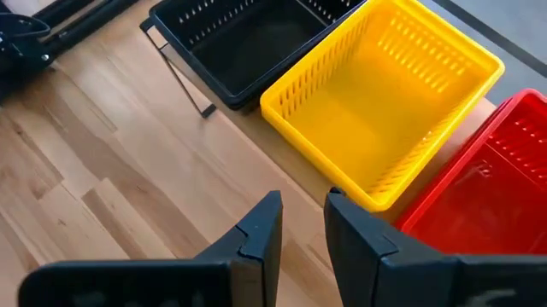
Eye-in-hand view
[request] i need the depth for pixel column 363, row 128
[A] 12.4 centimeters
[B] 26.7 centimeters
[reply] [B] 26.7 centimeters
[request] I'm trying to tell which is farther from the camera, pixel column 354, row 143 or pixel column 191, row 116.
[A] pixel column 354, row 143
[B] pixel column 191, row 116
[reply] [B] pixel column 191, row 116
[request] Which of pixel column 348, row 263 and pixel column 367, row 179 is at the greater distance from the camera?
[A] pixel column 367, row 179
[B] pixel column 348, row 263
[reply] [A] pixel column 367, row 179
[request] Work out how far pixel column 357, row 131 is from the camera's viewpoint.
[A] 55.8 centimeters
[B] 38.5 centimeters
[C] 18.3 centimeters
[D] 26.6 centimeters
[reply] [D] 26.6 centimeters
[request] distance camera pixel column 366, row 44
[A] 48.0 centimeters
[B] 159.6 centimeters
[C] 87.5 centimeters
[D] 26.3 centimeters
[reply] [D] 26.3 centimeters
